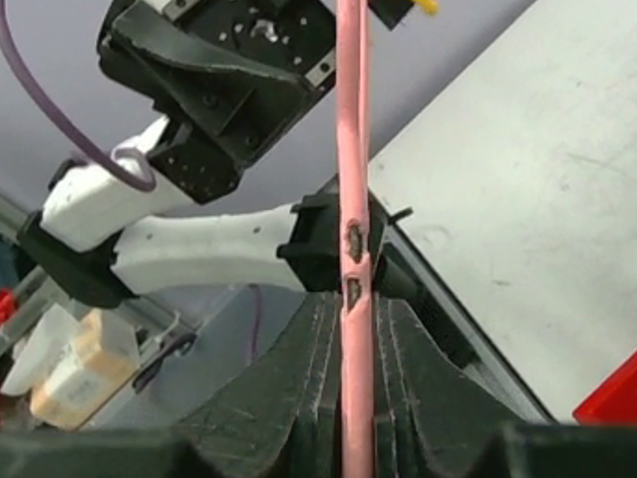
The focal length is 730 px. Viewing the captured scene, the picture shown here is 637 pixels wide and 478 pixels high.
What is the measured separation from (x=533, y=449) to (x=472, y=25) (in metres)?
0.897

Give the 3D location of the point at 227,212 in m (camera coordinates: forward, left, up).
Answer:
(0.914, 0.111, 0.033)

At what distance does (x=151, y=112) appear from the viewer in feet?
2.650

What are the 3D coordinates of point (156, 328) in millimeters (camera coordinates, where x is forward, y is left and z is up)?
(938, 202, -111)

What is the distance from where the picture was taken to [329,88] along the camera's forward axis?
0.411m

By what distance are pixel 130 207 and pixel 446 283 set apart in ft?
0.953

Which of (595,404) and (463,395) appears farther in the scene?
(595,404)

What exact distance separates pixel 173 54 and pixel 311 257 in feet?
0.875

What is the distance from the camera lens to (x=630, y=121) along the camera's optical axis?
2.082ft

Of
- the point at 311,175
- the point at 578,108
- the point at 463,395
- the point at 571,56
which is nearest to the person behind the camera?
the point at 463,395

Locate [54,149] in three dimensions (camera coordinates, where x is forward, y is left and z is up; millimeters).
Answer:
(802, 284, 97)

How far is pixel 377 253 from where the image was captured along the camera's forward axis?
1.987 ft

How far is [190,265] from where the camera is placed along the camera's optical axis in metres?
0.671

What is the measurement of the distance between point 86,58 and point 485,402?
0.756 meters

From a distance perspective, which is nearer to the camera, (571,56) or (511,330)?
(511,330)

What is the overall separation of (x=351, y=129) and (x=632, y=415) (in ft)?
1.211

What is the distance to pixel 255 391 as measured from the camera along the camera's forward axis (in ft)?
0.301

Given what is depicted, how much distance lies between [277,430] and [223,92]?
0.313 metres

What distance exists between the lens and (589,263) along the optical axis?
1.890 feet

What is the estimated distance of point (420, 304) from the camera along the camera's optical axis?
25.83 inches

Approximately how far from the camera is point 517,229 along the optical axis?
656 mm

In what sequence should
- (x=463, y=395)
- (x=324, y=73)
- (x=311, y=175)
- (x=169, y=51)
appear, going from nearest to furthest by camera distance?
(x=463, y=395), (x=169, y=51), (x=324, y=73), (x=311, y=175)

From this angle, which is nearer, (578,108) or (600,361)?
(600,361)
